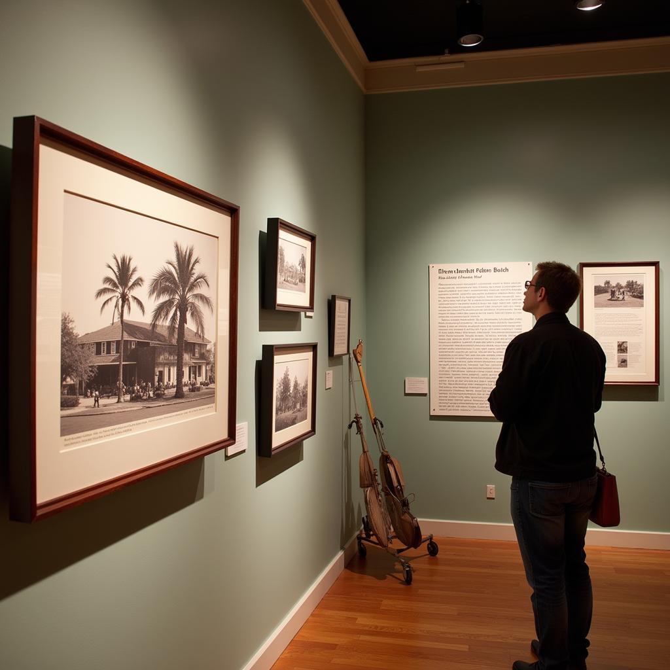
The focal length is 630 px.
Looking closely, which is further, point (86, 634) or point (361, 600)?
point (361, 600)

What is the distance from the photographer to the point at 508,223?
4.54 m

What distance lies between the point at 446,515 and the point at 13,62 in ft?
13.4

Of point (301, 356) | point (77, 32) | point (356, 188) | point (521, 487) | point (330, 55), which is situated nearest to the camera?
point (77, 32)

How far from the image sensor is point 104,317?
4.95 ft

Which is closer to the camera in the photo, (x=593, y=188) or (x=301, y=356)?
(x=301, y=356)

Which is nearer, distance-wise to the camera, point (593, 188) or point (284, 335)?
point (284, 335)

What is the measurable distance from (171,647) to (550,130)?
4075mm

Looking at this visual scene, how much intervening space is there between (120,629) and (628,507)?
3790 mm

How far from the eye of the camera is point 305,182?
10.6ft

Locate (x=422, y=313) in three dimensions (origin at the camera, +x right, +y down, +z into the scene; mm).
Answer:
(646, -162, 4668)

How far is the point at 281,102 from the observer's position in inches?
114

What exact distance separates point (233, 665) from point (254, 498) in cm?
61

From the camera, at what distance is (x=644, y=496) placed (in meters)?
4.37

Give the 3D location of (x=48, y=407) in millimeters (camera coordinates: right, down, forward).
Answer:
(-599, 153, 1322)

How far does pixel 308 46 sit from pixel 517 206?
6.50ft

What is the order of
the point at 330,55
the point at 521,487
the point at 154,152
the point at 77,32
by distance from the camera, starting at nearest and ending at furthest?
the point at 77,32 → the point at 154,152 → the point at 521,487 → the point at 330,55

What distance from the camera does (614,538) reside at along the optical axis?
4.38 m

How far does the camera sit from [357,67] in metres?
4.50

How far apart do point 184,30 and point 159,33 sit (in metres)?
0.17

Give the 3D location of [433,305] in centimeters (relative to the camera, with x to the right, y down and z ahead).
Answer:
(72, -21, 463)

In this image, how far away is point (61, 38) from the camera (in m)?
1.42

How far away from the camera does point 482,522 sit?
455 centimetres
